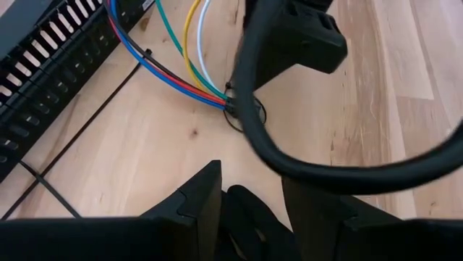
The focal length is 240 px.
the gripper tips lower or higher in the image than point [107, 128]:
Lower.
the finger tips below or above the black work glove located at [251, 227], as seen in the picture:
Above.
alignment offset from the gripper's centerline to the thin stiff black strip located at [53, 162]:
Left by 18.5 cm, down by 4.9 cm.
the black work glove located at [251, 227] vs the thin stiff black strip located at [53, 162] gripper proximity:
The black work glove.
